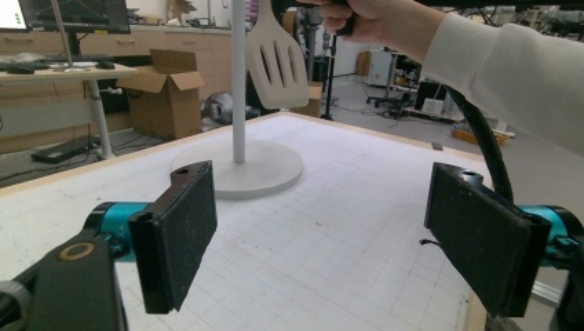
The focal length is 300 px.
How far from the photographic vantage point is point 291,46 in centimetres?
34.7

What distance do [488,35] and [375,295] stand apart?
290mm

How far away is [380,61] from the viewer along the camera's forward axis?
4.502 meters

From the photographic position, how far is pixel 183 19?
120.32 inches

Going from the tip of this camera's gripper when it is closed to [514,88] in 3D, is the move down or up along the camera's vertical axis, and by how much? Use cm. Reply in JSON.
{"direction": "up", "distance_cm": 8.6}

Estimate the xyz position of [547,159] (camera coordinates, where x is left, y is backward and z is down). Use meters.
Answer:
(-2.237, -2.598, -0.053)

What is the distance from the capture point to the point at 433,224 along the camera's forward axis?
0.324ft

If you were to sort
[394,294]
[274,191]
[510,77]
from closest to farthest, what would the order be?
[394,294]
[510,77]
[274,191]

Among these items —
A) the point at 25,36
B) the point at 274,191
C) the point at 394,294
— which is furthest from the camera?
the point at 25,36

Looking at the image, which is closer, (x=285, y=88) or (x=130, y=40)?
(x=285, y=88)

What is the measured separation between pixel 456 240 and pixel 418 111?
371.9 cm

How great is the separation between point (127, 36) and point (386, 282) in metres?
2.759

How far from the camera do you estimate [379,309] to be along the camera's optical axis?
0.817 ft

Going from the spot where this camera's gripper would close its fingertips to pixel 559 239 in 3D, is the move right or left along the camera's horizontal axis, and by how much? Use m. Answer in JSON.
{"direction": "right", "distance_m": 0.053}

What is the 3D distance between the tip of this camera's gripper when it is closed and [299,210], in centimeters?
27.4

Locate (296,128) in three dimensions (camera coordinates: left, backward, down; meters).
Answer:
(-0.011, -0.702, -0.085)

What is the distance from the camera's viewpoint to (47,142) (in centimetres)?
211.0

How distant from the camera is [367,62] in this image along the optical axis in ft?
16.174

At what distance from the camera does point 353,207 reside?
394 mm

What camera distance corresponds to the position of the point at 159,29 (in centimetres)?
256.3

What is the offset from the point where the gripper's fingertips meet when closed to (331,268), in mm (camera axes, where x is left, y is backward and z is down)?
(-28, -177, 93)

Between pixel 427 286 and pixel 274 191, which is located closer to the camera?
pixel 427 286

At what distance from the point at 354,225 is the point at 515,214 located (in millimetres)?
299

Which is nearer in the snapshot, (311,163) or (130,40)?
(311,163)

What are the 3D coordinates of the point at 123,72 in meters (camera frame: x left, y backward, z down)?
(0.839, -1.474, -0.461)

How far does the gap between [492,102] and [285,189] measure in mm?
271
